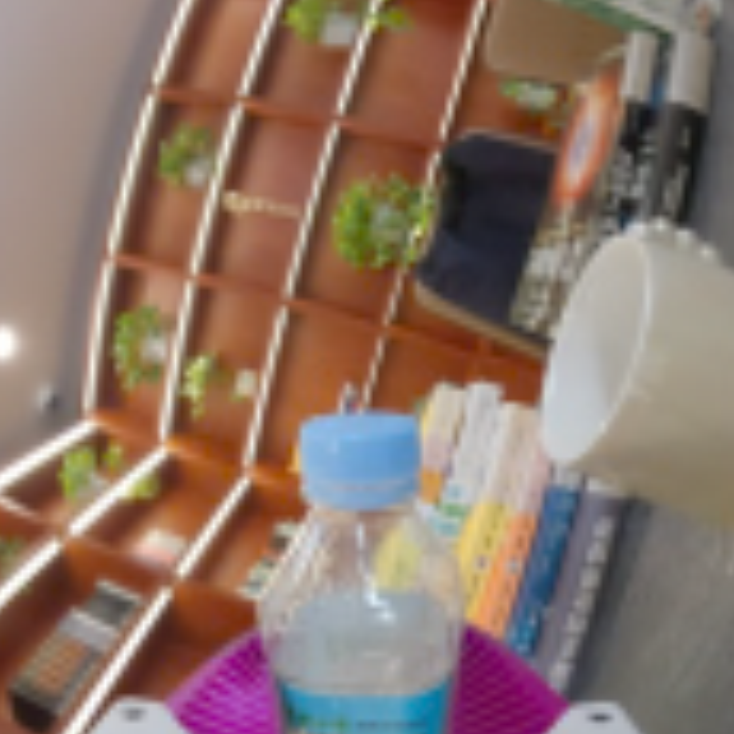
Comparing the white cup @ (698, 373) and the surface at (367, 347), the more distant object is the surface at (367, 347).
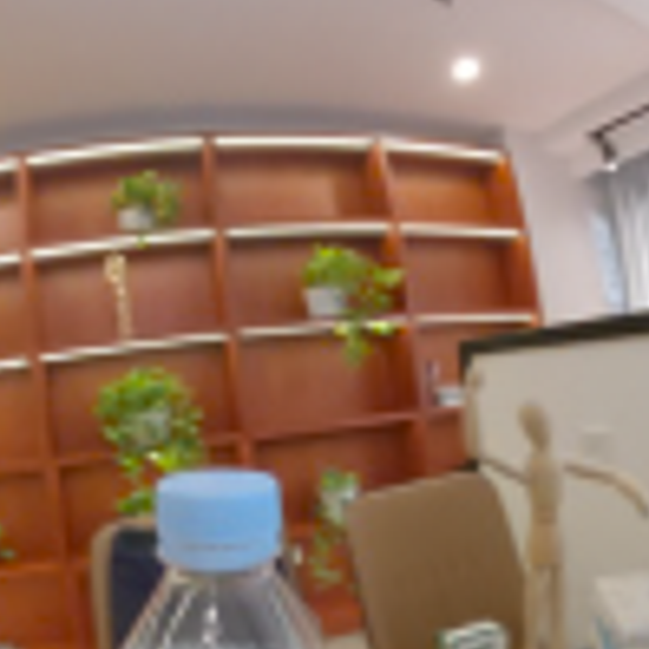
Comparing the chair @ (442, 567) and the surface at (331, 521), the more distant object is the surface at (331, 521).
